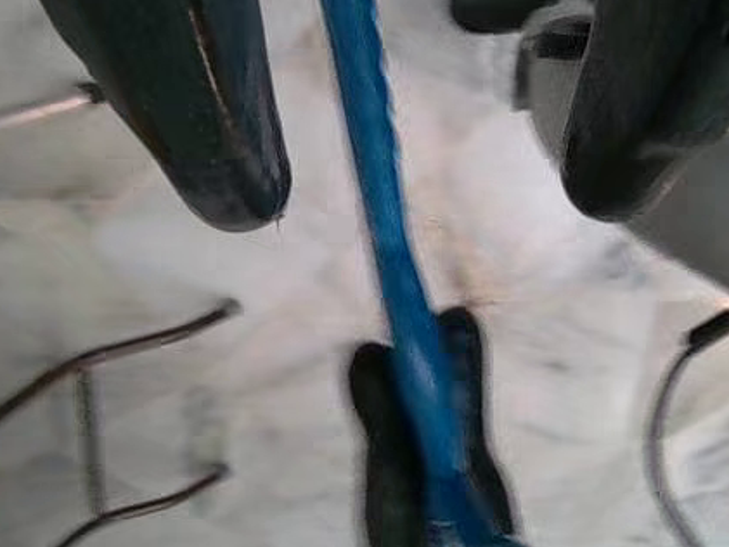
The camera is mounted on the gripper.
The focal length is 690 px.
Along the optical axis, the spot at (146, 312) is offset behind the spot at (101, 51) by 967 mm.
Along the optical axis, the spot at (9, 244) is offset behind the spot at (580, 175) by 872 mm.
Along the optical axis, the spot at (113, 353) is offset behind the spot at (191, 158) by 908 mm.
